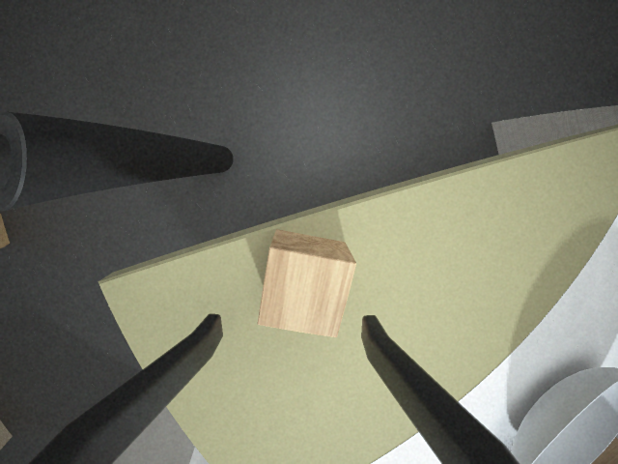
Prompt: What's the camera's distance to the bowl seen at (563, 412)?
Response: Roughly 19.2 centimetres

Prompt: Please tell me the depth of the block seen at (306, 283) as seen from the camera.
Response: Roughly 17.2 centimetres

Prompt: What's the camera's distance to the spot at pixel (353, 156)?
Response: Roughly 100.7 centimetres

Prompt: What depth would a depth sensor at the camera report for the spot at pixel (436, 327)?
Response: Roughly 23.5 centimetres

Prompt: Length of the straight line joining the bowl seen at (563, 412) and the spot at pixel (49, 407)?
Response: Roughly 233.4 centimetres

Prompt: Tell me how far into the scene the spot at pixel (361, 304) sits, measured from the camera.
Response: Roughly 22.8 centimetres

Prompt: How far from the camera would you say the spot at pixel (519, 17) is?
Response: Roughly 88.3 centimetres

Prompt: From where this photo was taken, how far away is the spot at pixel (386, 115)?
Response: Roughly 97.9 centimetres

